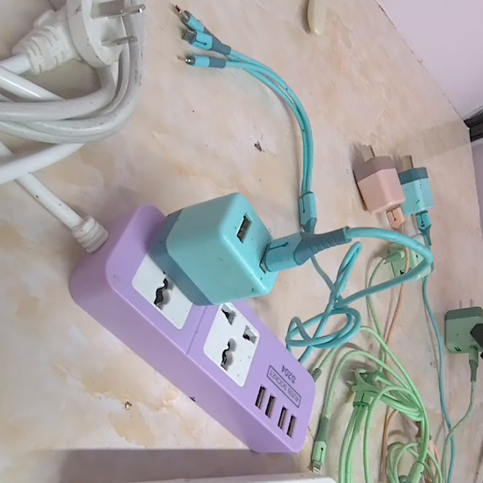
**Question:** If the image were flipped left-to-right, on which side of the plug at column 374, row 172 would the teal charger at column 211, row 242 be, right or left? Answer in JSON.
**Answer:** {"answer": "right"}

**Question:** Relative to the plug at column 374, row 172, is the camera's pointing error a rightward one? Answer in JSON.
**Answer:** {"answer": "no"}

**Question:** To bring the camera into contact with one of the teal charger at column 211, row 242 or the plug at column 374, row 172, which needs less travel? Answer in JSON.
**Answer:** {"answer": "the teal charger"}

